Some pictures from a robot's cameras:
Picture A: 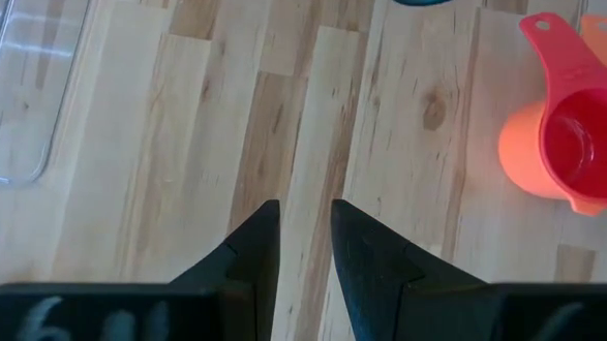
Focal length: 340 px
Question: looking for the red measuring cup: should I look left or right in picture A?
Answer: right

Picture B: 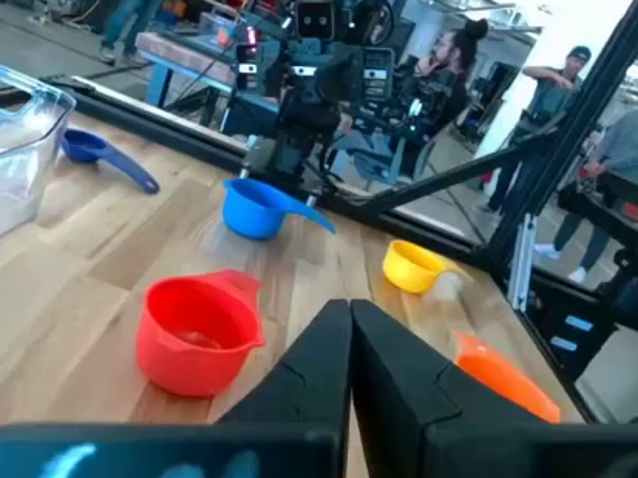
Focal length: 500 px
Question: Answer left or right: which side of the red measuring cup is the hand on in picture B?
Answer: right

